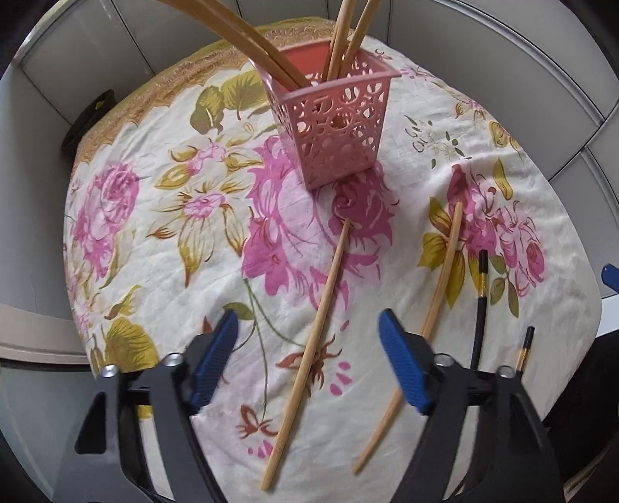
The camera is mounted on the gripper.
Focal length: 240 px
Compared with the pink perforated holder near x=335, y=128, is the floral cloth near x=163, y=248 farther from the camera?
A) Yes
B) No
A)

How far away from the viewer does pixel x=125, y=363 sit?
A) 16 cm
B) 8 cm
A)

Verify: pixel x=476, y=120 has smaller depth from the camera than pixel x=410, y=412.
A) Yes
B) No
B)

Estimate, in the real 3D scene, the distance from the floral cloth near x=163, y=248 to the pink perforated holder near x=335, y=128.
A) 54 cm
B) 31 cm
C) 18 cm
C)

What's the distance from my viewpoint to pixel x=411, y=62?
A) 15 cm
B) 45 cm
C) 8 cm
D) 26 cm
D)

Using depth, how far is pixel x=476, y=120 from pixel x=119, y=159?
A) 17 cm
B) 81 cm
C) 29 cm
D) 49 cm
D)

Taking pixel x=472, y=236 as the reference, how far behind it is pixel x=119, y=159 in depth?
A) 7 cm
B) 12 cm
A)

